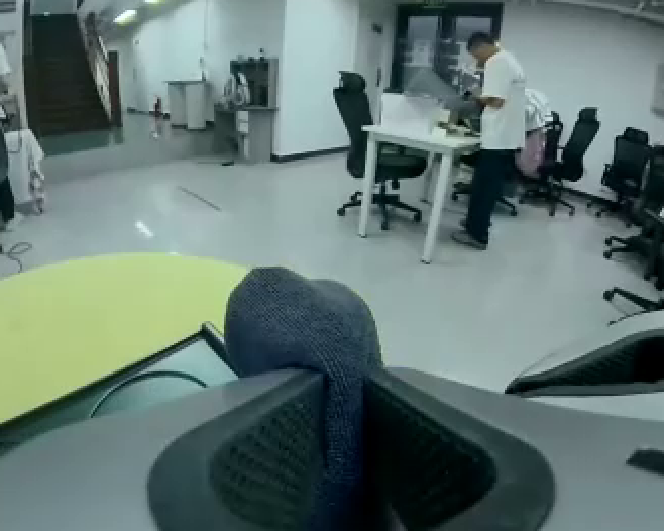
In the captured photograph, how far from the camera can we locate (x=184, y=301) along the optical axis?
37.4cm

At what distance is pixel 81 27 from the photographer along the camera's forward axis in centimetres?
371.3

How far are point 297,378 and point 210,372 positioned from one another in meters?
0.131

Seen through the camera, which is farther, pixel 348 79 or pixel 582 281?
pixel 348 79

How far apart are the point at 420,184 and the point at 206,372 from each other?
11.412ft

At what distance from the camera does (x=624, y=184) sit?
292.1 centimetres

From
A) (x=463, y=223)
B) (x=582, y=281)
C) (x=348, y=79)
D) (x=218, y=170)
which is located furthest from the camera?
(x=218, y=170)

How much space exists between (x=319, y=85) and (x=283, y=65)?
68.5 cm

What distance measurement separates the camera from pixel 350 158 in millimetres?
2295

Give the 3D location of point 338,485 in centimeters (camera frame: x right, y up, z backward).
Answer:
(0.2, -7.9, -10.0)

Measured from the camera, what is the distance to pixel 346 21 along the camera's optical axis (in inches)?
141.39

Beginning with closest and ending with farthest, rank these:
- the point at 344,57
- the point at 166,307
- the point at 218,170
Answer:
the point at 166,307 < the point at 218,170 < the point at 344,57

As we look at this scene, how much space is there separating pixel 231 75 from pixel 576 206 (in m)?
4.845

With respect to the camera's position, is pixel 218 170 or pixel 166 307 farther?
pixel 218 170

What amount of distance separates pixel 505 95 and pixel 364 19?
3534 millimetres

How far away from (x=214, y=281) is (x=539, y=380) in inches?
15.26

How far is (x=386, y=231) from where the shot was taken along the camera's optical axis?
2.286 m

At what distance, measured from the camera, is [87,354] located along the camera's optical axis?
28.2 cm

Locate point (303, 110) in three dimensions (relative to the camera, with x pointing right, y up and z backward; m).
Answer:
(-0.390, 2.071, -3.750)

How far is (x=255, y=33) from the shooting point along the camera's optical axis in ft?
10.653

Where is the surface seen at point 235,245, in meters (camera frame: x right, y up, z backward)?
(-0.629, 0.123, -1.945)

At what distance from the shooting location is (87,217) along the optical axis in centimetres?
206.0

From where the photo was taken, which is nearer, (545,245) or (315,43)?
(545,245)
